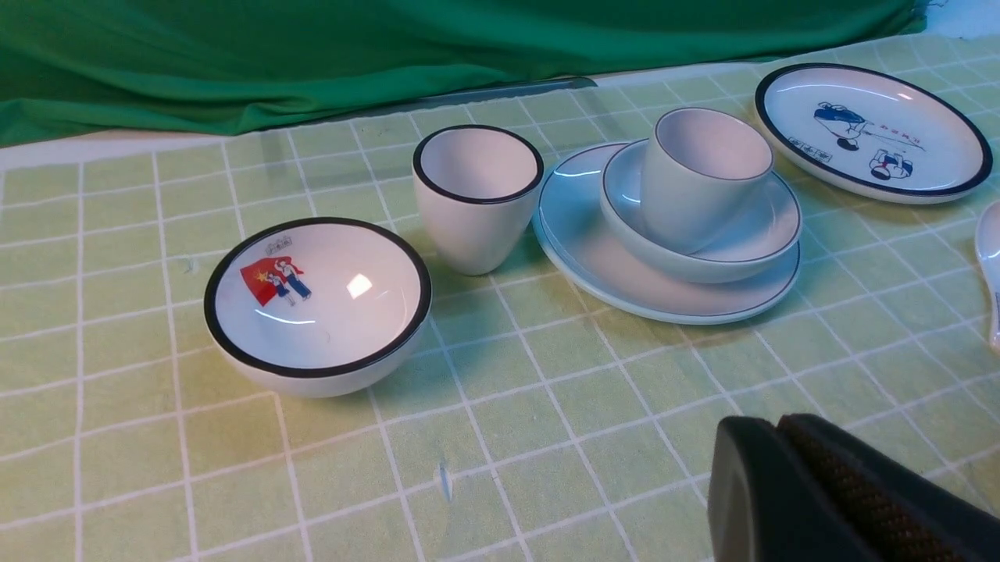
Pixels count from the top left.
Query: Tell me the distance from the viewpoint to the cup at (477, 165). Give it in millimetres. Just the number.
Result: 439
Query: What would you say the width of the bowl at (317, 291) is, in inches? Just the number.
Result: 4.4
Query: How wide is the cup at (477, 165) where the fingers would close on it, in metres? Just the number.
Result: 0.069
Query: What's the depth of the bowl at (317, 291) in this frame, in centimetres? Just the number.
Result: 41.0
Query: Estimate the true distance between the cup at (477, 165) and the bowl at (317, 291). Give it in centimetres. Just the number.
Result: 12.5
